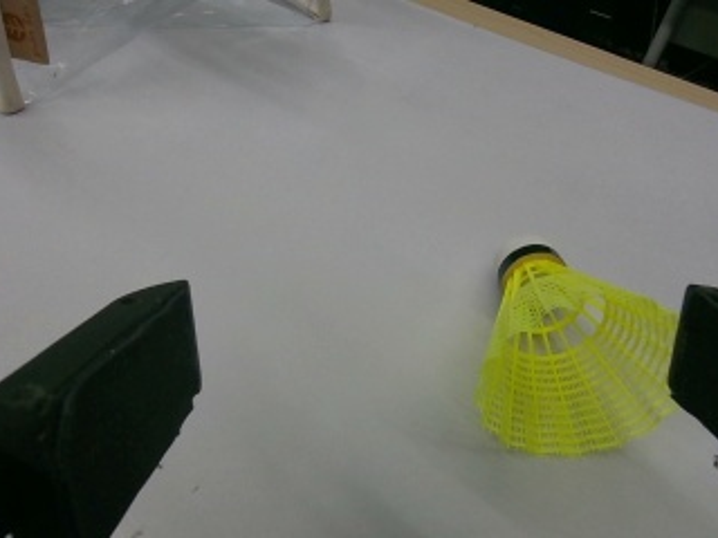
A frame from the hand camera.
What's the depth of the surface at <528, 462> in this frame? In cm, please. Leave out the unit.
15.4
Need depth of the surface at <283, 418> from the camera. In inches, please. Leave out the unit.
6.4
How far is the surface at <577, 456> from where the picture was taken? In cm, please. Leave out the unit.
15.5
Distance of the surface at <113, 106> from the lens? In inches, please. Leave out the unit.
11.1
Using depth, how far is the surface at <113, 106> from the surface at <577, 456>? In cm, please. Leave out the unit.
28.9
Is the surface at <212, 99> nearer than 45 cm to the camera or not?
Yes.
